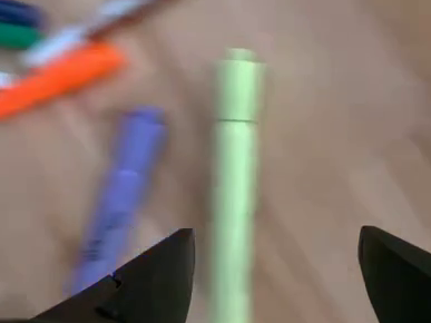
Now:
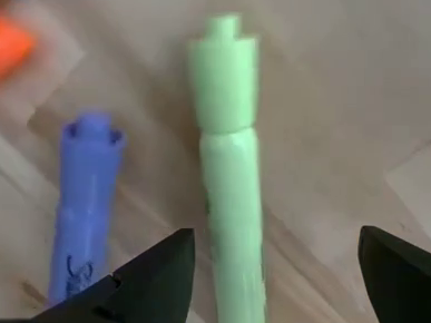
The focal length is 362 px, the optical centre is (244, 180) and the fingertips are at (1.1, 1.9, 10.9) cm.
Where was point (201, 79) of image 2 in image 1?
[219, 85]
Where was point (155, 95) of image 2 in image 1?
[192, 102]
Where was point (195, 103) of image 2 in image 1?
[215, 102]
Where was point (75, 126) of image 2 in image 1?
[136, 114]
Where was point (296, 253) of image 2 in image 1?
[278, 234]
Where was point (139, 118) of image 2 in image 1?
[179, 117]
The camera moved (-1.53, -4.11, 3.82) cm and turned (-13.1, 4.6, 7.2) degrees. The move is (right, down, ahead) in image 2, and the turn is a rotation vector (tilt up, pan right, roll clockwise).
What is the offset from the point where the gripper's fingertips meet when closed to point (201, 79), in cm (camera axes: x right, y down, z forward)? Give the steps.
In image 1: (219, 85)
Lens distortion: small
Corrected for the turn = (219, 85) rotated by (13.1, -4.6, -7.2) degrees = (167, -6)
Shift in y = -6 − 79 = -85 px
Pixels from centre = -6 − 180 = -186 px
Depth = (focal length × move down − pixels from centre × move ahead) / shift = (362 × (-4.11) − (-186) × 3.82) / (-85) = (-1487.82 − (-710.52)) / (-85) = -777.3 / (-85) = 9.1 cm
Right of the camera = (x − centre x) × depth / focal length = (201 − 244) × 9.1 / 362 = -1.1 cm
Down from the camera = (y − centre y) × depth / focal length = (79 − 180) × 9.1 / 362 = -2.5 cm
From the fingertips = (right, down, depth) − fingertips = (-1.1, -2.5, 9.1) − (1.1, 1.9, 10.9) = (-2.2, -4.4, -1.8) cm
Between the fingers? no
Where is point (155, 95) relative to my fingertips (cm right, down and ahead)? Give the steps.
In image 1: (192, 102)
Lens distortion: small
Corrected for the turn = (192, 102) rotated by (13.1, -4.6, -7.2) degrees = (141, 17)
Shift in y = 17 − 95 = -78 px
Pixels from centre = 17 − 180 = -163 px
Depth = (focal length × move down − pixels from centre × move ahead) / shift = (362 × (-4.11) − (-163) × 3.82) / (-78) = (-1487.82 − (-622.66)) / (-78) = -865.16 / (-78) = 11.1 cm
Right of the camera = (x − centre x) × depth / focal length = (155 − 244) × 11.1 / 362 = -2.7 cm
Down from the camera = (y − centre y) × depth / focal length = (95 − 180) × 11.1 / 362 = -2.6 cm
From the fingertips = (right, down, depth) − fingertips = (-2.7, -2.6, 11.1) − (1.1, 1.9, 10.9) = (-3.8, -4.5, 0.2) cm
Between the fingers? no
